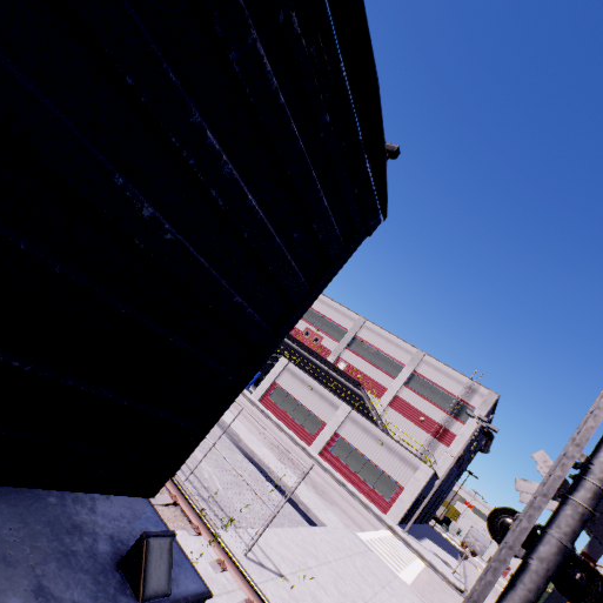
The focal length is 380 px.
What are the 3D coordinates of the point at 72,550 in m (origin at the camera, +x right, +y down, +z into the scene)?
(-1.33, 1.45, 2.04)

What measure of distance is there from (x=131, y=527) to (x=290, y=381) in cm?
3380

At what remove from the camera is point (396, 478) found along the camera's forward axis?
2842 cm

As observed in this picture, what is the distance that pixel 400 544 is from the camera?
21.9 metres

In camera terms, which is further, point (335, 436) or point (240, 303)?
point (335, 436)

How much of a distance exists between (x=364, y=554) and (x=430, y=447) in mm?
25654

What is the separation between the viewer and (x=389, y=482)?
93.8 feet

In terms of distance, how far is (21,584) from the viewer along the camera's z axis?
1.65m

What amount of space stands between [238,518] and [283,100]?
9.78 metres

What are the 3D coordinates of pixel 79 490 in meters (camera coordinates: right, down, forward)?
(-1.58, 1.35, 2.54)

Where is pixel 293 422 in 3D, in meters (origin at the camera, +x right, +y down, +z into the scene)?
(-0.77, 11.24, 33.65)

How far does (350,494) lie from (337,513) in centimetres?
907

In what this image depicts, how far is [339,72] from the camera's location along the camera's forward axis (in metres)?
2.63

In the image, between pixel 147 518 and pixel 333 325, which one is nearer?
pixel 147 518

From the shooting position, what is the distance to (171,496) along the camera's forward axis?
6.67m

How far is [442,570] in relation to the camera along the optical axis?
2280cm

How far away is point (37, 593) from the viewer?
167 cm

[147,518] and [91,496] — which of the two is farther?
[147,518]

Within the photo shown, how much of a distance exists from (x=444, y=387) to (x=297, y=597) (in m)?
35.0

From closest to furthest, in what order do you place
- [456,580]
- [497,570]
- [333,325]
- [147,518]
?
[147,518]
[497,570]
[456,580]
[333,325]

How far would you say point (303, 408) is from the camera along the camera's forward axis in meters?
34.1

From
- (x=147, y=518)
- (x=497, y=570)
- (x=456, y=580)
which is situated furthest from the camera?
(x=456, y=580)

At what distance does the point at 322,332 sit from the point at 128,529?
44251 mm
